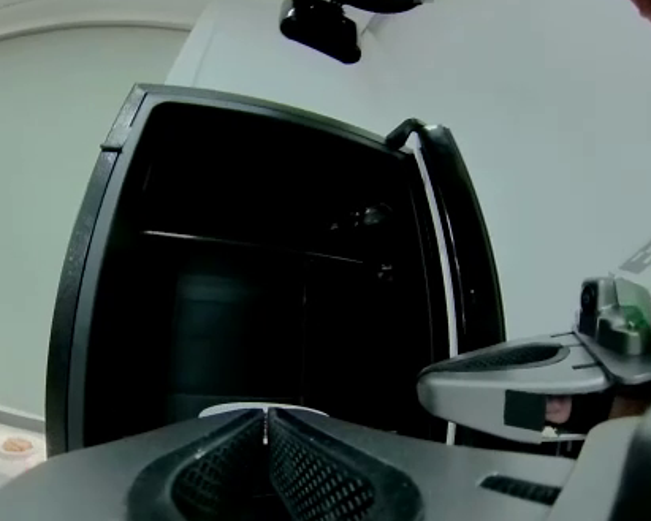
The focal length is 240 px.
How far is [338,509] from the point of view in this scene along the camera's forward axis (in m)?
0.052

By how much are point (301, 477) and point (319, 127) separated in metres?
0.294

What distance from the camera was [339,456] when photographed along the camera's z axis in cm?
5.8

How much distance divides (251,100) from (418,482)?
0.997 ft

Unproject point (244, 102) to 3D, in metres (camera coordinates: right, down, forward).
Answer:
(-0.075, -0.168, 0.221)

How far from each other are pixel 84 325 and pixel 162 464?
0.497 ft

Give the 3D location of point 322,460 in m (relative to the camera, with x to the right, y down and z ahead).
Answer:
(0.002, 0.063, 0.061)

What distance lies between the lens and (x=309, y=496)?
0.062m

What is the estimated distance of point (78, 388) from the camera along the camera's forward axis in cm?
9.8

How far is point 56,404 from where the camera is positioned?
84mm

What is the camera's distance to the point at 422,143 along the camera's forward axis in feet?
1.139

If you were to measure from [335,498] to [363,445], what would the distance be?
20 mm

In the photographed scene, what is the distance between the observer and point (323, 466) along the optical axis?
0.060 metres

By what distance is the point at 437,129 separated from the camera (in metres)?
0.347

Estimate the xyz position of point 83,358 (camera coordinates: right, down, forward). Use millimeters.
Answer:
(-172, 67, 107)

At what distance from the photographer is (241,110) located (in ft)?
0.707

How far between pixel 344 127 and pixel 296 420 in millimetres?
294
